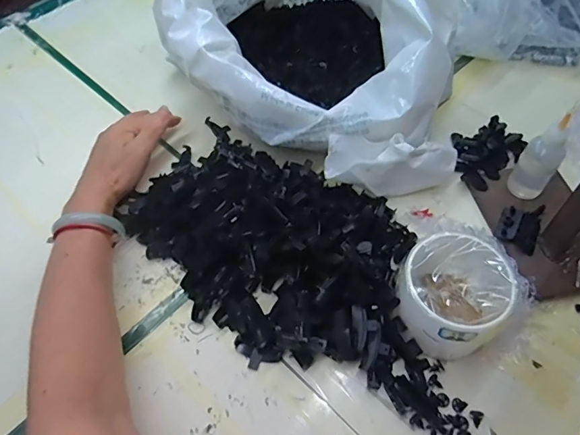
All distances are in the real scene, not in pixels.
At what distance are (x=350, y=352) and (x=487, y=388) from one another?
0.389ft

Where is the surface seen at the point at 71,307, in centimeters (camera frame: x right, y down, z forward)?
(-16.7, 6.9, 34.1)

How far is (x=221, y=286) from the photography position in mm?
409

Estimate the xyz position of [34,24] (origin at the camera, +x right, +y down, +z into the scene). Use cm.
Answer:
(-39.5, -29.7, 69.3)

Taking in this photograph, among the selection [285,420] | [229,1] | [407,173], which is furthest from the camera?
[229,1]

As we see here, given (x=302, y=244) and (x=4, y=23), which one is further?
(x=4, y=23)

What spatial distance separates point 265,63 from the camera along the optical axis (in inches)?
22.45

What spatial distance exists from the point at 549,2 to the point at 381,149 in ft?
1.329

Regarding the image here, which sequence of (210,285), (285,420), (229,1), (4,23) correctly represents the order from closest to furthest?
(285,420) → (210,285) → (229,1) → (4,23)

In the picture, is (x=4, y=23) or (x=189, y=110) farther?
(x=4, y=23)

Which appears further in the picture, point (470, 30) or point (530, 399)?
point (470, 30)

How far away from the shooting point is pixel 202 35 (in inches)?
17.25

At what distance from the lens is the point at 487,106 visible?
1.866 ft

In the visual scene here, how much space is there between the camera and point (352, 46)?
572mm

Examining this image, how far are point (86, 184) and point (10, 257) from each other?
0.125m

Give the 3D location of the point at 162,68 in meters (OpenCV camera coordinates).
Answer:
(-0.176, -0.206, 0.618)

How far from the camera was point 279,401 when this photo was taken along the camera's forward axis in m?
0.369

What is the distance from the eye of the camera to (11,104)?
579 millimetres

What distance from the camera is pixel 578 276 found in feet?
1.363

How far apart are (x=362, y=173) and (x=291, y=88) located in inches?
6.60

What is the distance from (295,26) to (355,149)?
25.3 cm

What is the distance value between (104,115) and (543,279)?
0.533 metres

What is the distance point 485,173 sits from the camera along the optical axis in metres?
0.483
